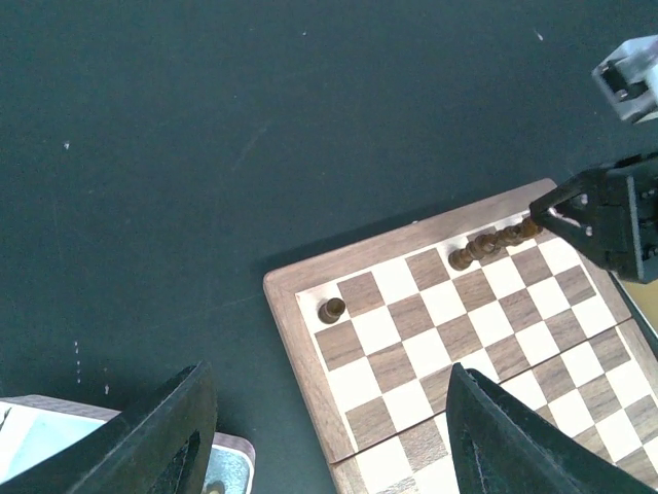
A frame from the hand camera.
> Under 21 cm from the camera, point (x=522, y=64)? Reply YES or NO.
NO
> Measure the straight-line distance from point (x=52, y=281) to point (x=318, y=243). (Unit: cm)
20.9 cm
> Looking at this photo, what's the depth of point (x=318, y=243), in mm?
348 mm
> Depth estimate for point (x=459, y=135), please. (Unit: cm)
40.8 cm
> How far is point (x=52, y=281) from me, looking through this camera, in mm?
305 mm
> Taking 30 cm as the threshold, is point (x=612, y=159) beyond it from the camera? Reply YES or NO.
YES
